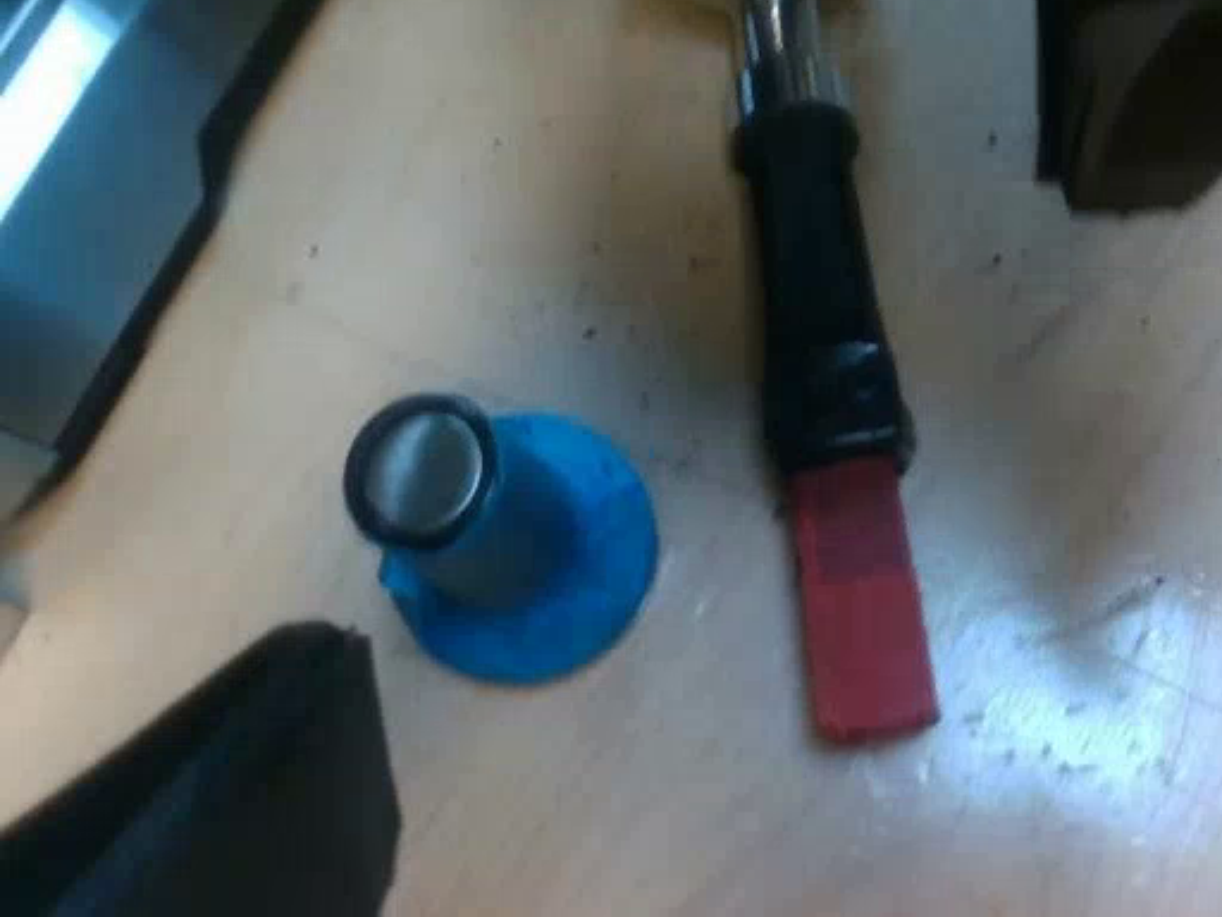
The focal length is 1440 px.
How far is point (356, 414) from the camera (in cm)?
29.2
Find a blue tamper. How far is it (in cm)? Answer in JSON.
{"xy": [511, 524], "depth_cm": 22.4}
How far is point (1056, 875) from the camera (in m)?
0.258
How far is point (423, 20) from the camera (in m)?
0.317
